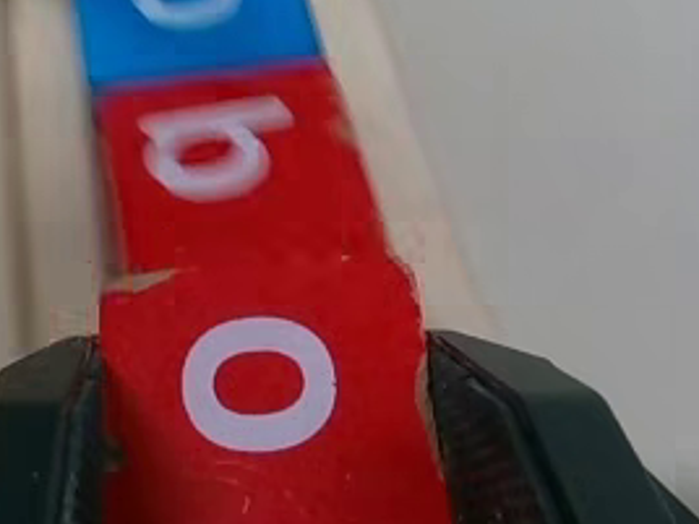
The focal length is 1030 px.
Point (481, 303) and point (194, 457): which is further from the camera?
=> Point (481, 303).
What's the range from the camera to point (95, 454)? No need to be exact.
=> ~84 mm.
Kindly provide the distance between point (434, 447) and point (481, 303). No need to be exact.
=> ~32 mm.
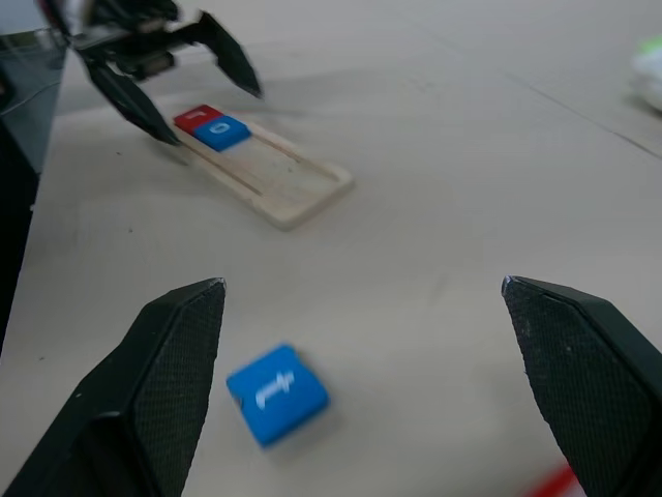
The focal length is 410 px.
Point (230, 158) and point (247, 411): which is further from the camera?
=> Point (230, 158).
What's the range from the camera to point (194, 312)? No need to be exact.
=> ~82 mm.
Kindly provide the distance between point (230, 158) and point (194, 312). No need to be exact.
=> ~207 mm.
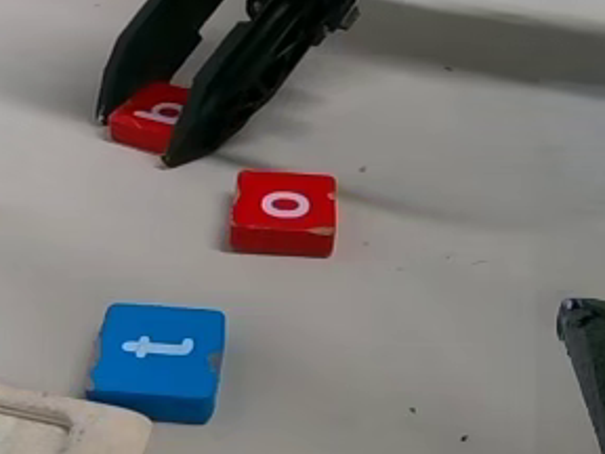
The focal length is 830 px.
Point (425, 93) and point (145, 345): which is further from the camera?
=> Point (425, 93).
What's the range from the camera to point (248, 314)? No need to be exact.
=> ~224 mm.
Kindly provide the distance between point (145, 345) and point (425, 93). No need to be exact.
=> ~174 mm.
